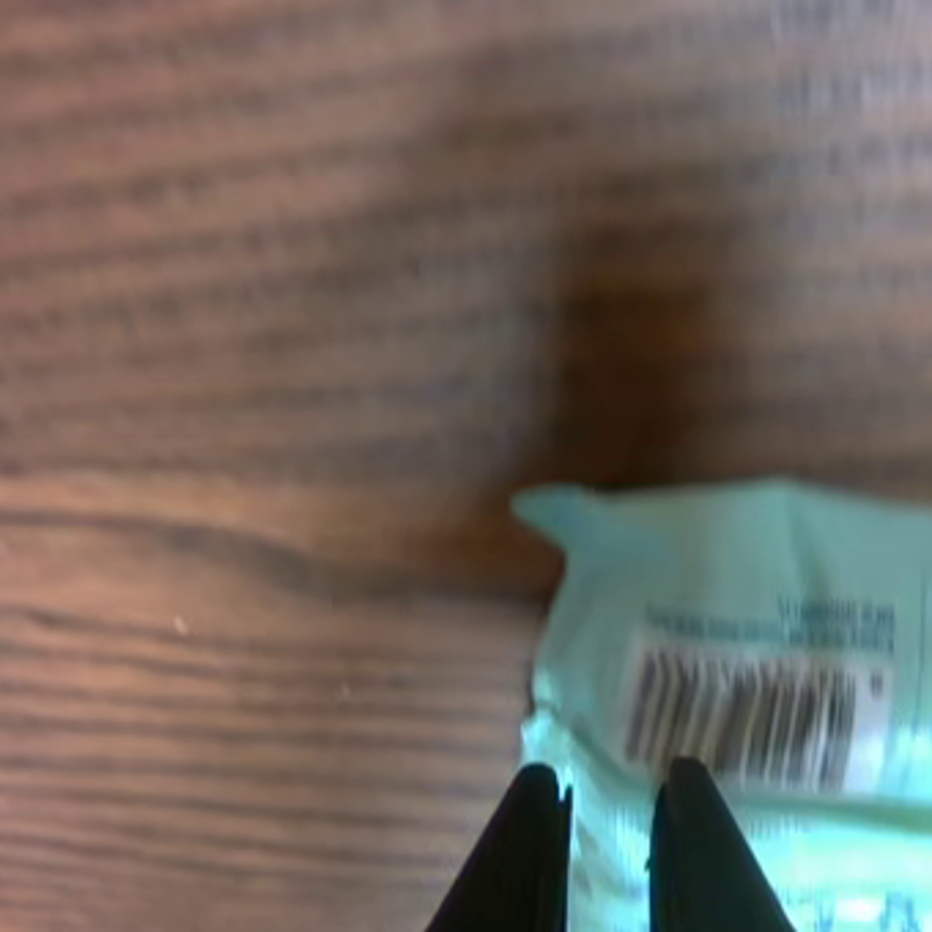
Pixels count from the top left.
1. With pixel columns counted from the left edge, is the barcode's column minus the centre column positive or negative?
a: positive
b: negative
a
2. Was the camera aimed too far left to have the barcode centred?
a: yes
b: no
a
